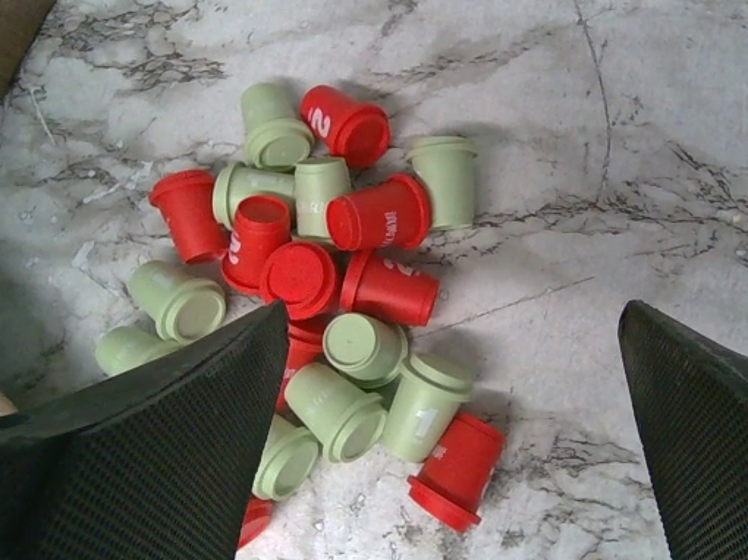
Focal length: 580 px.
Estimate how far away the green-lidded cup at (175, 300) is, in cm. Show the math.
Real size ≈ 3.4 cm
Edge pixels: (161, 338), (186, 272)
Size in the image = √((186 - 161)² + (338 - 272)²) = 71 px
Distance from the camera = focal length × real size / size in the image = 580 × 3.4 / 71 = 27.8 cm
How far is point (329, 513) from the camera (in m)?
0.277
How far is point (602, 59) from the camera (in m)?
0.309
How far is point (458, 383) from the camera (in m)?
0.255
